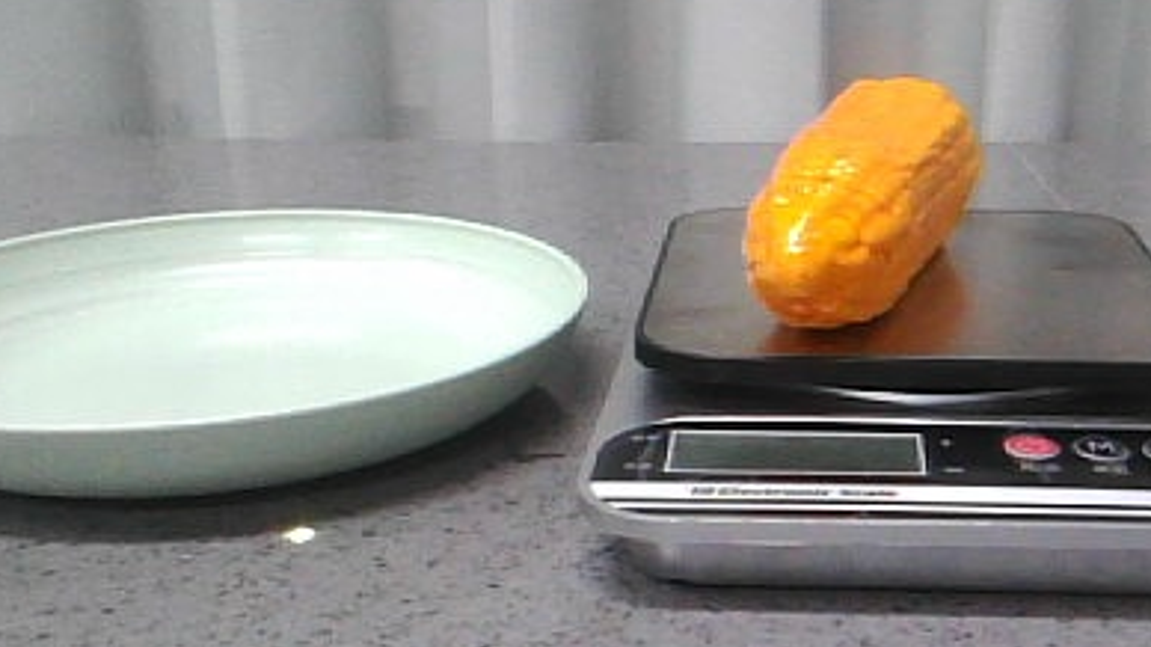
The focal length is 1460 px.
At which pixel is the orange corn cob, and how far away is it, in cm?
(855, 209), 31.7 cm
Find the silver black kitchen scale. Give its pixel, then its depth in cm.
(746, 449), 32.2 cm
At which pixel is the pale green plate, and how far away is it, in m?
(40, 363), 0.425 m
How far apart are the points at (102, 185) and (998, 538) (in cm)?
69.0
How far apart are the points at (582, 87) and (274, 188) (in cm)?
17.3
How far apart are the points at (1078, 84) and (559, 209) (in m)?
0.29
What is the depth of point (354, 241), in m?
0.48
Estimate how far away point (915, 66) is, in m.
0.82
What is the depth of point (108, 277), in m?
0.46
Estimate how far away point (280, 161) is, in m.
0.77
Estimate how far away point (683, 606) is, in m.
0.30
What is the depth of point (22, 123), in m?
0.77
